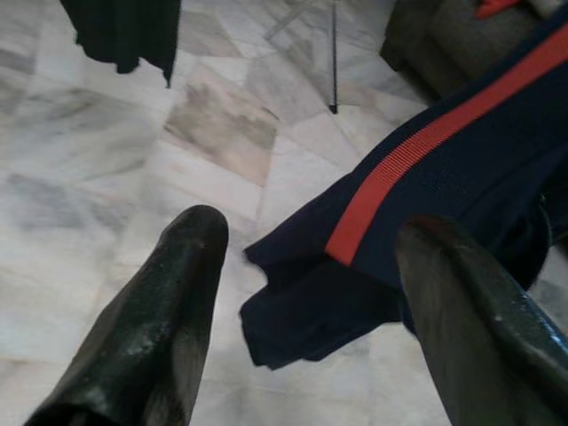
### camera to the spot at (x=104, y=199) distance pls
I need it in m. No need to be exact. Reply in plain English.
It's about 0.79 meters away.

### How much farther away does the spot at (x=416, y=158) sit than the spot at (x=453, y=259)? I need it in m. No need to be exact. Reply in plain English.
Estimated 0.06 meters.

### When you look at this photo, can you tell me which of the two, the spot at (x=194, y=259) or the spot at (x=24, y=367), is positioned farther away from the camera that took it? Reply in plain English.
The spot at (x=24, y=367) is the more distant one.

### Give the 3D distance separating the garment near (x=443, y=177) and the spot at (x=104, y=199). I need it in m. No need to be exact. Reply in plain English.
Roughly 0.80 meters in a straight line.

